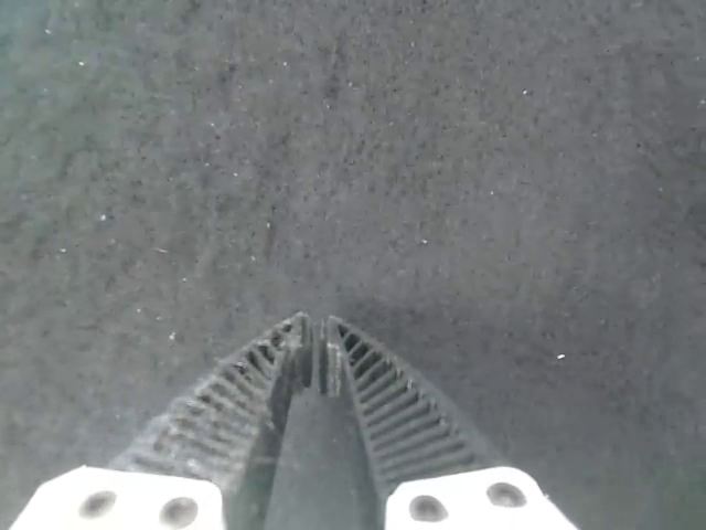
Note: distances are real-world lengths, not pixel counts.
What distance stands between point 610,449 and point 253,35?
150 millimetres

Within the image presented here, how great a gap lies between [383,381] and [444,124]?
0.074 m

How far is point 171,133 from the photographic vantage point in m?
0.140

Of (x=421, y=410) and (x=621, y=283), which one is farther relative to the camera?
(x=621, y=283)

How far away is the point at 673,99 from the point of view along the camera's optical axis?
0.456 ft

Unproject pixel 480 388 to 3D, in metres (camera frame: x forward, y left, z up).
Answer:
(0.131, -0.035, -0.034)

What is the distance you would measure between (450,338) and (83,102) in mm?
124

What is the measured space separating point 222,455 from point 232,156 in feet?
0.270

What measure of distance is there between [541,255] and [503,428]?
0.047 meters

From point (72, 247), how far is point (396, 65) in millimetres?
103

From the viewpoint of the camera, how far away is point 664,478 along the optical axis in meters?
0.129

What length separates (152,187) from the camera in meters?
0.139

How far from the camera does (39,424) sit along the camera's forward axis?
135 millimetres

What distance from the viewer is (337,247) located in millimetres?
136

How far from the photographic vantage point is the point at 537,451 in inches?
5.11

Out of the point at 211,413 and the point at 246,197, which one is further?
the point at 246,197

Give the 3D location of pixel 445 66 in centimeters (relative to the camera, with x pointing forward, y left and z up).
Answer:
(14.0, -2.7, 5.4)

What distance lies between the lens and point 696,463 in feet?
0.423

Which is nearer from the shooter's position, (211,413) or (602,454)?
(211,413)

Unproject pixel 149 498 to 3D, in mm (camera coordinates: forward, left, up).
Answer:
(73, 29, -35)

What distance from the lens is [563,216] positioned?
135 mm
